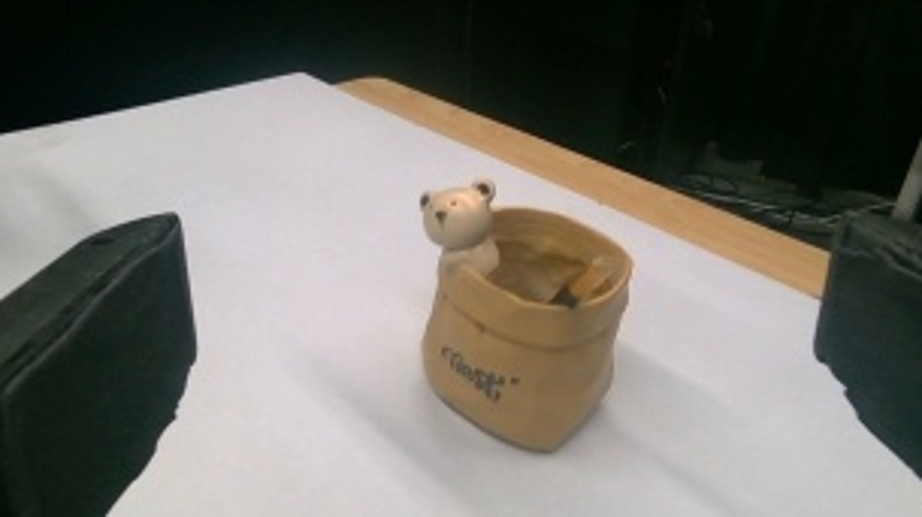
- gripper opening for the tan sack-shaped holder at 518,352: 7.5 cm
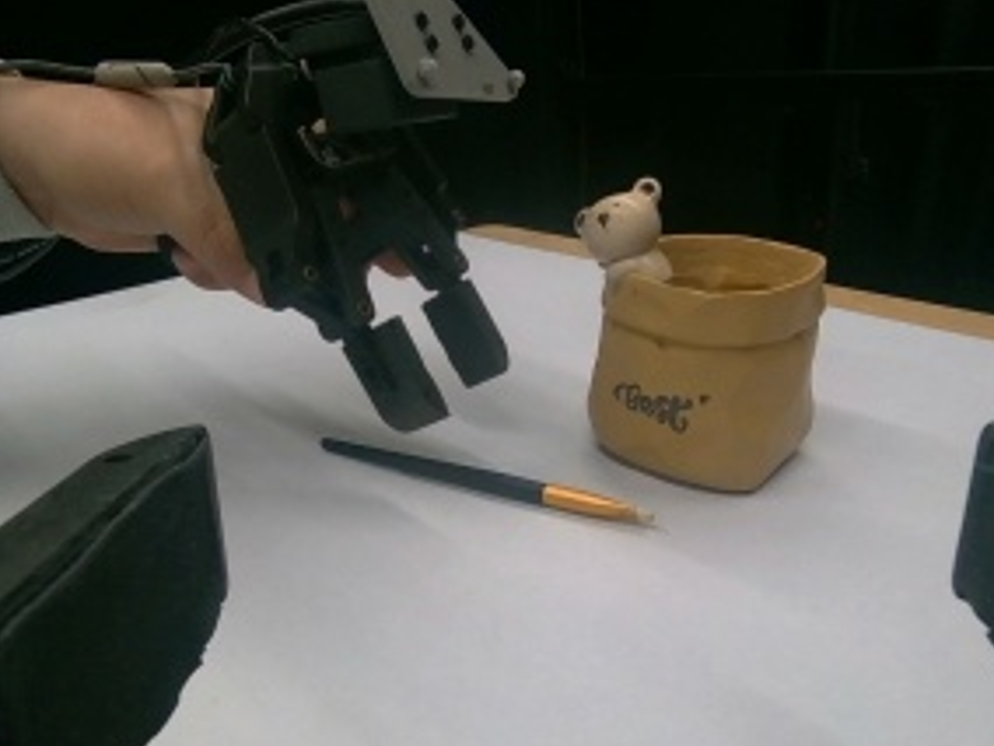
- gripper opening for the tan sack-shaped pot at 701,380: 7.5 cm
